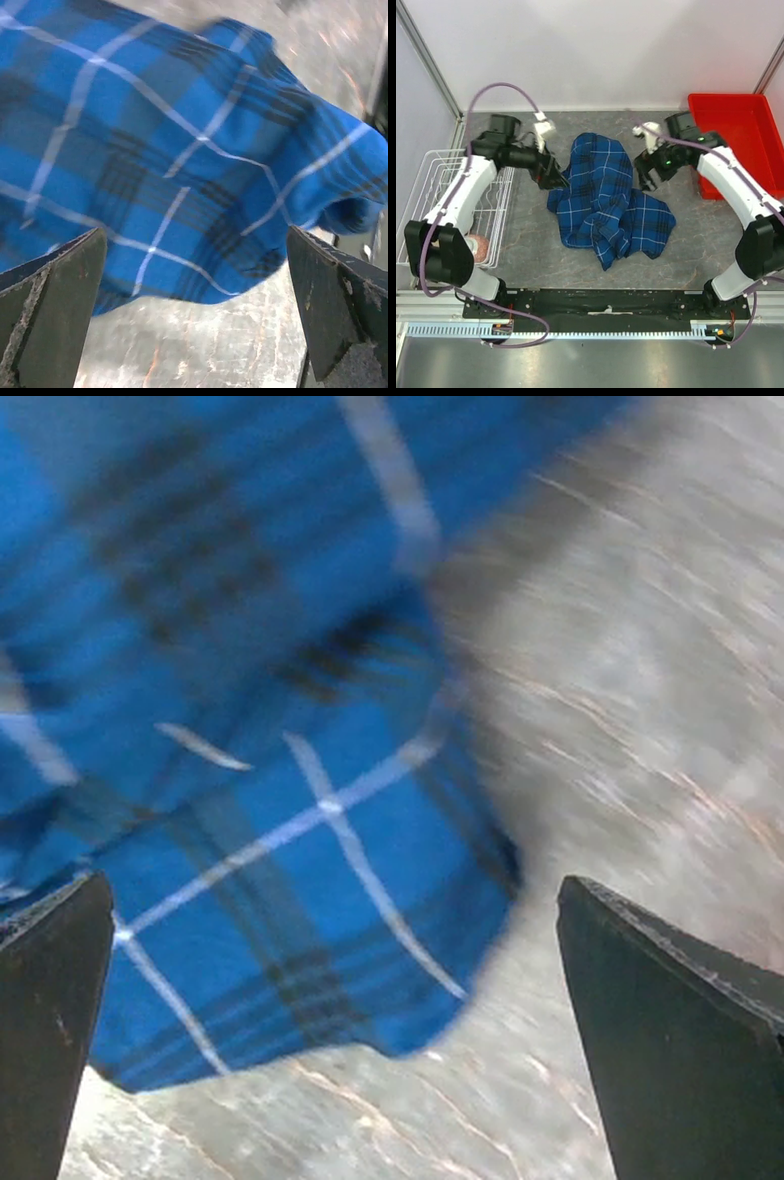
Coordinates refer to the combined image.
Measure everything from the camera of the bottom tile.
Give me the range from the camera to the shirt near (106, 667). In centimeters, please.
17.7 centimeters.
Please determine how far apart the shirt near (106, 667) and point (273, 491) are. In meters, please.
0.056 meters.
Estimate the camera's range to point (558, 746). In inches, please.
11.6 inches.
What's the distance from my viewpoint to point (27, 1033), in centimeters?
10.7 centimeters.
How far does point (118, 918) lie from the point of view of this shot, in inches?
11.8 inches.
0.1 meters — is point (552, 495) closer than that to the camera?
No.
